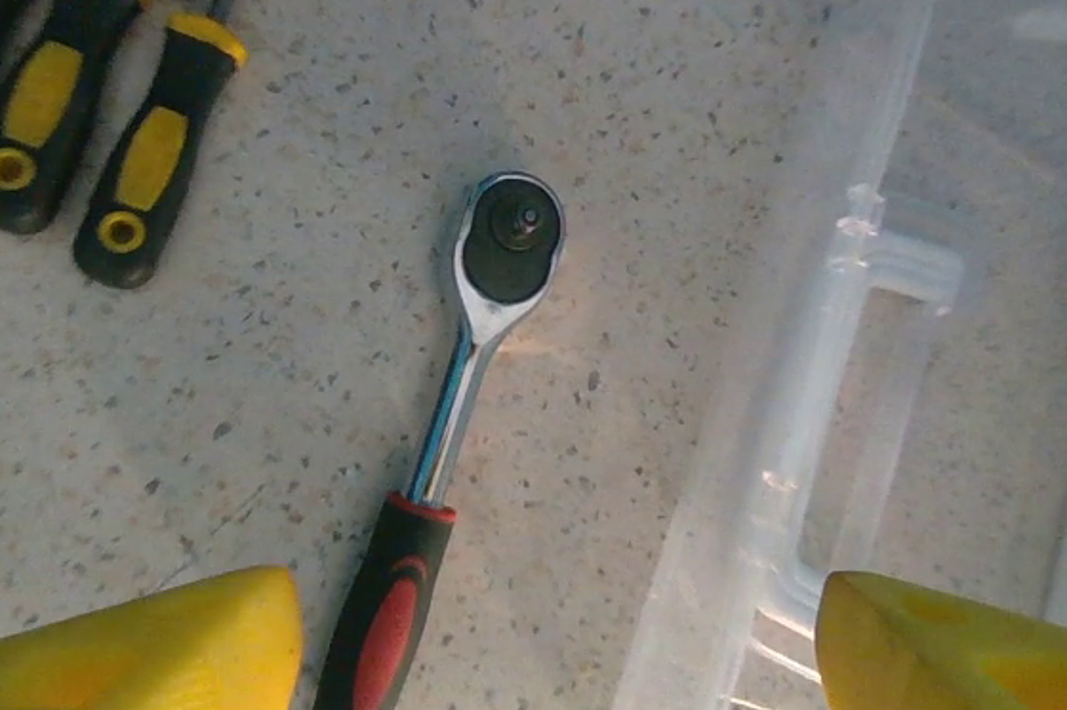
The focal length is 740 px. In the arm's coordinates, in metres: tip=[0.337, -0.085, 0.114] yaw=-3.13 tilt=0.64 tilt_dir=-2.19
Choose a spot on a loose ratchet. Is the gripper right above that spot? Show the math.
Loose ratchet: pixel (437, 473)
Going straight down, the gripper lands at: (409, 496)
Offset right in the picture ≈ 0.007 m
Offset up in the picture ≈ 0.004 m
Picture right, in the arm's axes = (cos(yaw), sin(yaw)) = (cos(-3.13), sin(-3.13)) = (-1.000, -0.012)
Picture up, in the arm's axes = (-sin(yaw), cos(yaw)) = (0.012, -1.000)
Move = offset right * picture right + offset up * picture up = 0.007 * (-1.000, -0.012) + 0.004 * (0.012, -1.000) = (-0.007, -0.004) m
New position = tip + move = (0.337, -0.085) + (-0.007, -0.004) = (0.330, -0.089) m
Length of the move = sqrt((-0.007)^2 + (-0.004)^2) = 0.008 m
Lined up (within 0.02 m)? 0.008 < 0.02, so yes
